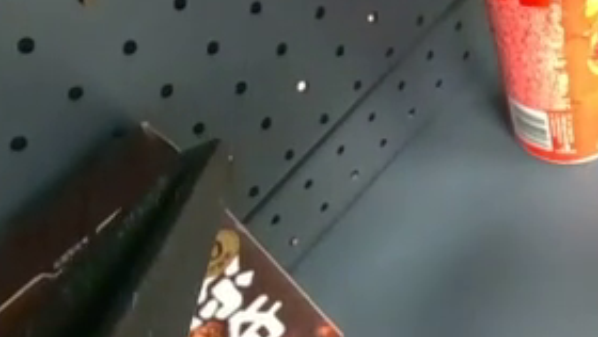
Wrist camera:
how far away is the point at (441, 33) from the camera in this shot
Measure in cm. No need to be exact. Return JSON.
Answer:
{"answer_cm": 38}
how far away is the point at (16, 175) from the camera in this shot
Measure in cm. No need to be exact. Return JSON.
Answer:
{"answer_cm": 27}
how far away is the point at (500, 278) from the camera in this shot
Measure in cm. No need to be exact. Return JSON.
Answer:
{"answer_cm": 34}
how far away is the point at (261, 71) from the camera in this shot
Measure in cm. No need to be exact. Return JSON.
Answer:
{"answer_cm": 31}
how far away is the point at (244, 1) from the camera in this shot
Measure in cm. No need to be exact. Return JSON.
Answer:
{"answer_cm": 29}
how far away is the point at (80, 308) from the camera in this shot
Measure in cm. No need to be exact. Return JSON.
Answer:
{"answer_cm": 9}
distance camera the point at (329, 310)
Measure in cm. No need to be exact. Return JSON.
Answer:
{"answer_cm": 37}
